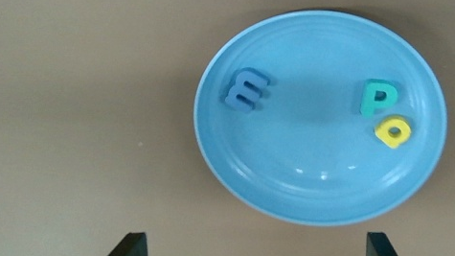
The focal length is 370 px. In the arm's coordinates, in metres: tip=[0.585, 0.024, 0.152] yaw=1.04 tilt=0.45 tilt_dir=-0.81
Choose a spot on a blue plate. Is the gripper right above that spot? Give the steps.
Blue plate: at (301, 157)
Spot straight below the gripper: (293, 82)
Offset right in the image: about 0.008 m
Offset up in the image: about -0.072 m
Image right, in the arm's axes = (cos(yaw), sin(yaw)) = (cos(1.04), sin(1.04)) = (0.506, 0.862)
Image up, in the arm's axes = (-sin(yaw), cos(yaw)) = (-0.862, 0.506)
Move = offset right * image right + offset up * image up = 0.008 * (0.506, 0.862) + (-0.072) * (-0.862, 0.506) = (0.066, -0.030) m
Target = tip + move = (0.585, 0.024) + (0.066, -0.030) = (0.651, -0.006) m
Length of the move = sqrt(0.066^2 + (-0.030)^2) = 0.072 m
Lined up (within 0.02 m)? 0.072 >= 0.02, so no
